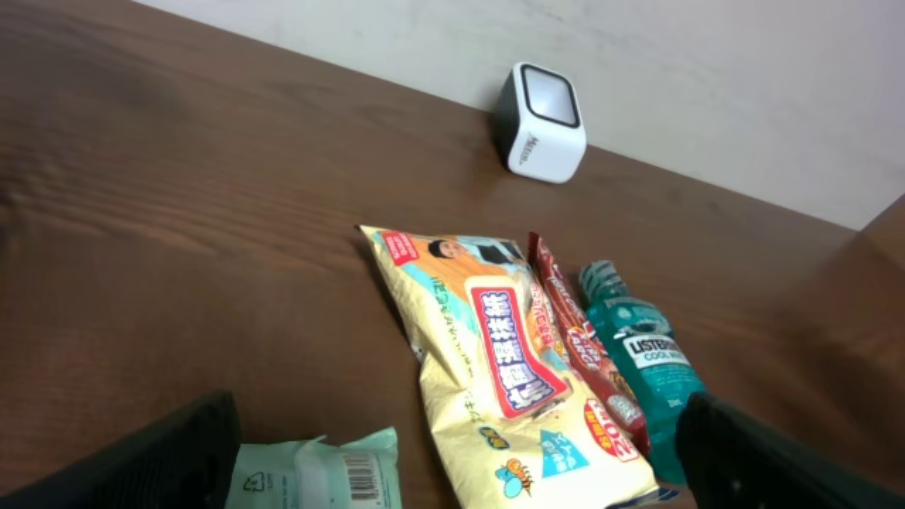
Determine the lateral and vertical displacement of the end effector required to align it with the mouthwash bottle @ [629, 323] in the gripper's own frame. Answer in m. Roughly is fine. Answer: The alignment correction needed for the mouthwash bottle @ [629, 323] in the tool frame is 0.13 m right and 0.12 m down.
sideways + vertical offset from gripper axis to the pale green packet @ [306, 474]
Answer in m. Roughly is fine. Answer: The gripper should go 0.06 m left and 0.10 m down.
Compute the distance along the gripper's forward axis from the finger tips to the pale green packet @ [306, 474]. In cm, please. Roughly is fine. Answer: Still 6 cm.
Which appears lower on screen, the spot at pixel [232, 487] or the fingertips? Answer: In the image, the spot at pixel [232, 487] appears lower than the fingertips.
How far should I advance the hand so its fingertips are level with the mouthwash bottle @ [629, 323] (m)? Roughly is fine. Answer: 0.21 m in the pointing direction.
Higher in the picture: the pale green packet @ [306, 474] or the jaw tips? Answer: In the picture, the jaw tips appear higher than the pale green packet @ [306, 474].
